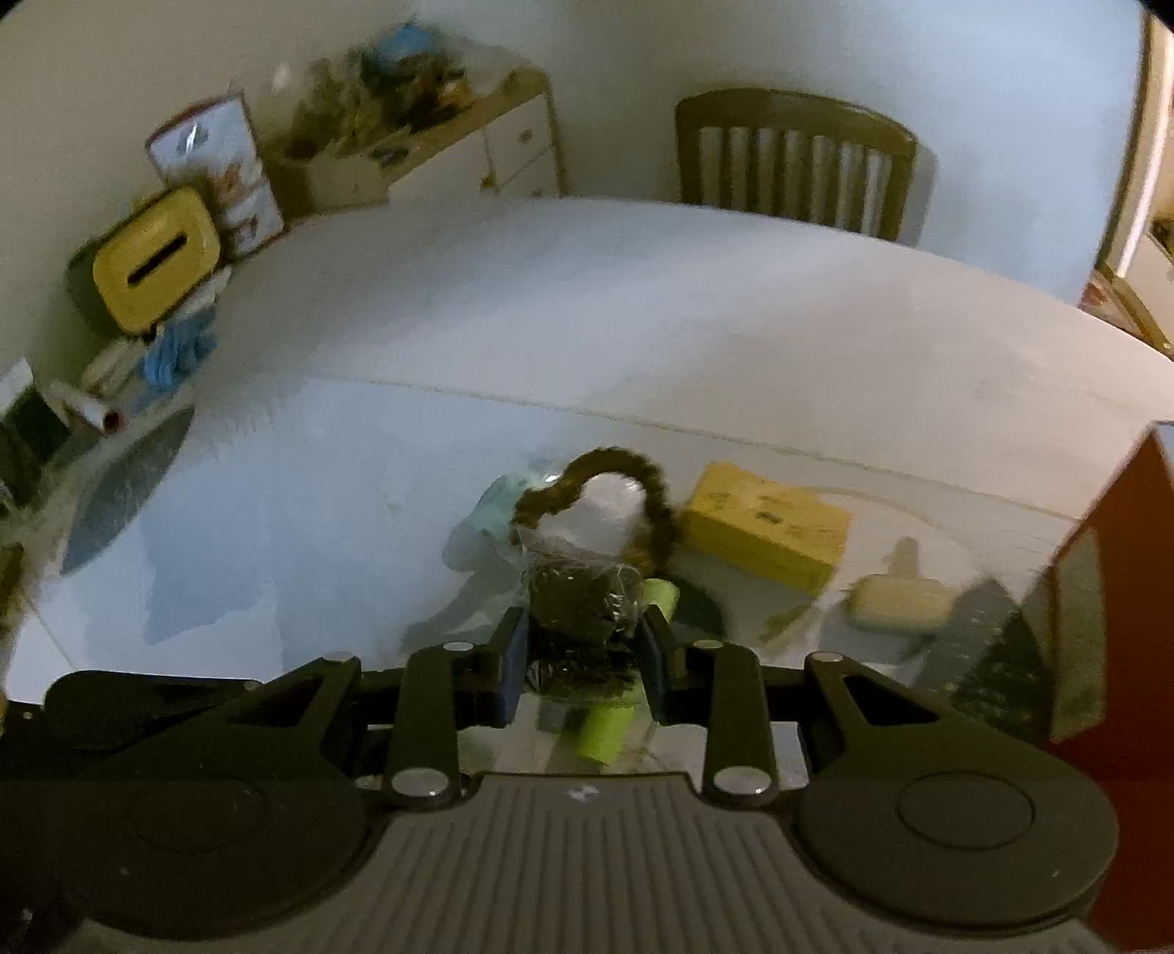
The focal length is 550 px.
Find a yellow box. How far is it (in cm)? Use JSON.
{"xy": [772, 531], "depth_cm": 22.0}
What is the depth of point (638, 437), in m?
0.303
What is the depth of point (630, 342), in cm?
35.7
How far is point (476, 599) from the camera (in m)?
0.251
